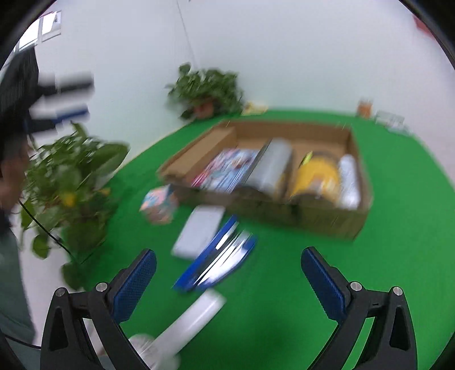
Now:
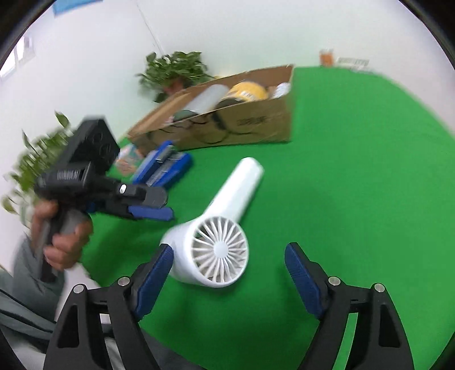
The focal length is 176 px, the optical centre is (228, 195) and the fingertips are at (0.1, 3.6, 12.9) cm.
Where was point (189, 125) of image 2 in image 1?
[257, 204]
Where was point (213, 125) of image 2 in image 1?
[286, 213]
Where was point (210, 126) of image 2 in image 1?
[283, 213]
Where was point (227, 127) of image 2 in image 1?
[302, 218]
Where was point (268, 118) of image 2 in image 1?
[347, 220]
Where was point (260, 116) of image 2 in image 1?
[340, 218]
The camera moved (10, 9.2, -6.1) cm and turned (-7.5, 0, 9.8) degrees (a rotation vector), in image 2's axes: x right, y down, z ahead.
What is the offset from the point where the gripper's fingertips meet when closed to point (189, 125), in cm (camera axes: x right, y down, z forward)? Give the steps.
Match in image 1: (257, 204)
Lens distortion: small
Corrected for the turn = (257, 204) rotated by (7.5, 0, -9.8) degrees = (256, 176)
Disparity in x = 256 - 189 = 67 px
Pixels from centre = 256 - 228 = 28 px
Depth = (focal length * move right - pixels from centre * move ahead) / disparity = (176 * 10 - 28 * (-6.1)) / 67 = (1760 - (-170.8)) / 67 = 1930.8 / 67 = 28.8 cm
Right of the camera ≈ -6.8 cm
Down from the camera ≈ -12.4 cm
Offset = (right, down, depth) - fingertips = (-6.8, -12.4, 28.8) - (0.1, 3.6, 12.9) = (-6.9, -16.0, 15.9) cm
Between the fingers? no
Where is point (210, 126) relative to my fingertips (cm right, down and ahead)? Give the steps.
Match in image 1: (283, 213)
Lens distortion: small
Corrected for the turn = (283, 213) rotated by (7.5, 0, -9.8) degrees = (283, 180)
Disparity in x = 283 - 210 = 73 px
Pixels from centre = 283 - 228 = 55 px
Depth = (focal length * move right - pixels from centre * move ahead) / disparity = (176 * 10 - 55 * (-6.1)) / 73 = (1760 - (-335.5)) / 73 = 2095.5 / 73 = 28.7 cm
Right of the camera ≈ -3.0 cm
Down from the camera ≈ -12.0 cm
Offset = (right, down, depth) - fingertips = (-3.0, -12.0, 28.7) - (0.1, 3.6, 12.9) = (-3.1, -15.6, 15.8) cm
Between the fingers? no
